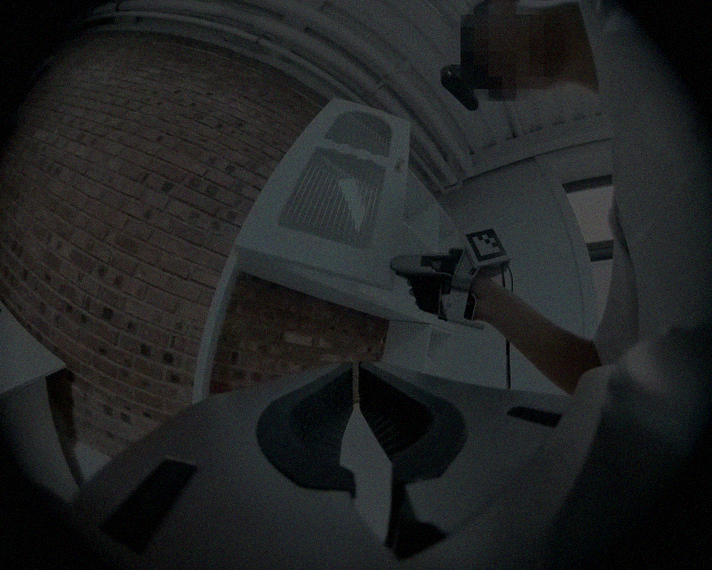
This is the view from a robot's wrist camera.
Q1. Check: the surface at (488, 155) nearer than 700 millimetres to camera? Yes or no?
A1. No

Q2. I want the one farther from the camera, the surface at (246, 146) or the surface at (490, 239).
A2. surface at (246, 146)

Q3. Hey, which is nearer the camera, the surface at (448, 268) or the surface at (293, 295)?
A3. surface at (448, 268)

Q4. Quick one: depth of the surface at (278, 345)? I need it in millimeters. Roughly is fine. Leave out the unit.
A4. 577

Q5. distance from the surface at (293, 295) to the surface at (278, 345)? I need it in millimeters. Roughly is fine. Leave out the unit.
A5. 199

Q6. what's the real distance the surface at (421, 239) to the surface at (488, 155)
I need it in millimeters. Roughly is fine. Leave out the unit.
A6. 1430

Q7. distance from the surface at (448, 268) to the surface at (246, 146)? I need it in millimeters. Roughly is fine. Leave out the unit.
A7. 875

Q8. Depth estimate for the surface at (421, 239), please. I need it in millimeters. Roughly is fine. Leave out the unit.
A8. 661

